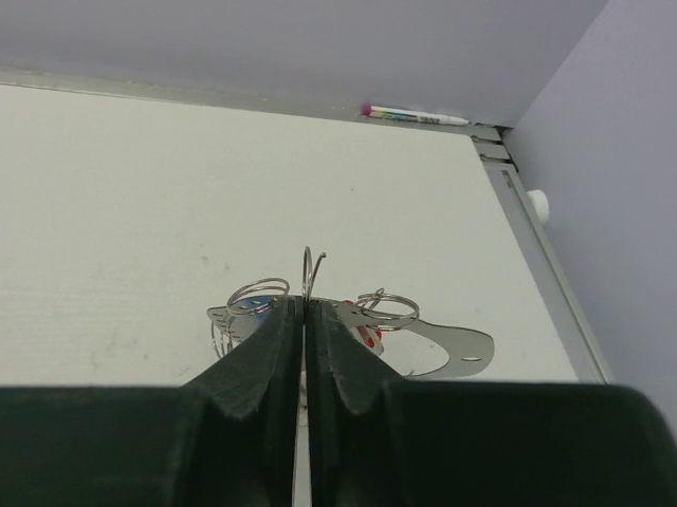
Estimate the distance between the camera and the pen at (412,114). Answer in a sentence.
The depth is 50.2 cm.

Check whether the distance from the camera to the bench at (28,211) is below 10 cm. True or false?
False

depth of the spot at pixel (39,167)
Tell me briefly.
About 32.9 cm.

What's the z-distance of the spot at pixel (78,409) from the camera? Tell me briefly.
Approximately 3.3 cm.

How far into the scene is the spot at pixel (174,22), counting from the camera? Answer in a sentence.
I'd estimate 38.6 cm.

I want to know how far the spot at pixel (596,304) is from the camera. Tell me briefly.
43.0 cm.

